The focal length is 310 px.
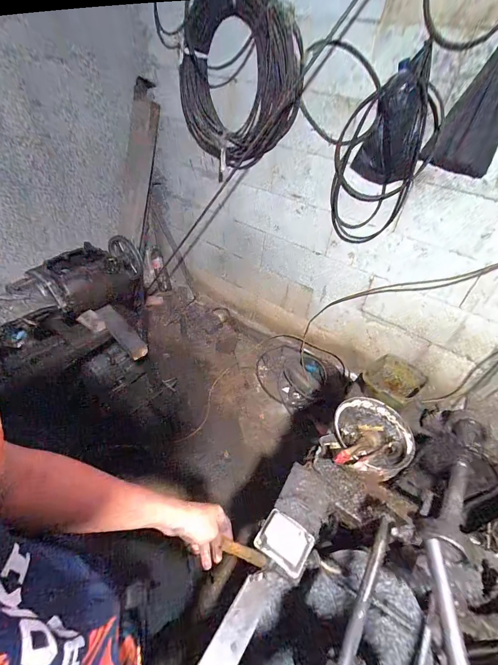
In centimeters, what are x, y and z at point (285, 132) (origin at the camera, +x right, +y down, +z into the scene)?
(14.1, -77.9, 122.8)

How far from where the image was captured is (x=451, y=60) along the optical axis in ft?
2.986

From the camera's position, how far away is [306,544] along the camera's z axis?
546 mm

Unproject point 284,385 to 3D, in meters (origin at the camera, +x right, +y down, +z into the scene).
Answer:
(0.196, 0.295, 1.737)

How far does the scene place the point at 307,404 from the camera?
163.6cm

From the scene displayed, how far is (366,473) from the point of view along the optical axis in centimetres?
71.0

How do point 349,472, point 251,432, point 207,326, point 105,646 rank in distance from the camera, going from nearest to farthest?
point 105,646
point 349,472
point 251,432
point 207,326

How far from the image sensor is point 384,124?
1.044 meters

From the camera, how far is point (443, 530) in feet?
1.855

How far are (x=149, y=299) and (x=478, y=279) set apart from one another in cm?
191.5

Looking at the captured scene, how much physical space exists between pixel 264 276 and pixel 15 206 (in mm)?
1290

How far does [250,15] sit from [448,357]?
56.58 inches

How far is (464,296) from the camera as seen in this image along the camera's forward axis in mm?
1224

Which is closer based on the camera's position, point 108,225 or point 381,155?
point 381,155

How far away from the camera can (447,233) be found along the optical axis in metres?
1.139

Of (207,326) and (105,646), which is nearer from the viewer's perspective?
(105,646)

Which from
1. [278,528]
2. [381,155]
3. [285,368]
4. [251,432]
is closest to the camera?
[278,528]

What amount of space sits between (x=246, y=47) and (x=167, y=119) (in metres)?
0.485

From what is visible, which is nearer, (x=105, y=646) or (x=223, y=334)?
(x=105, y=646)

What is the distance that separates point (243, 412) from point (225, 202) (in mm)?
1041

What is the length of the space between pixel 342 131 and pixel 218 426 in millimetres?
1351

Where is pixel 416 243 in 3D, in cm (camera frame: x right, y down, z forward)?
(64.6, -34.5, 121.7)

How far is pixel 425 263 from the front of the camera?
48.60 inches
